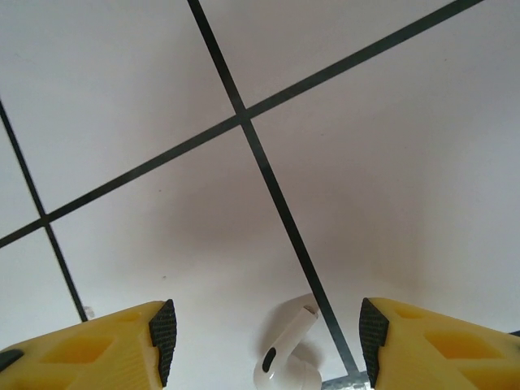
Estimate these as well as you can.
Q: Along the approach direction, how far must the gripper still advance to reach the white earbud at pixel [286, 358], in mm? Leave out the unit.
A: 8
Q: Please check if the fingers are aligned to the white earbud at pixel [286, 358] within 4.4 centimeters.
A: Yes.
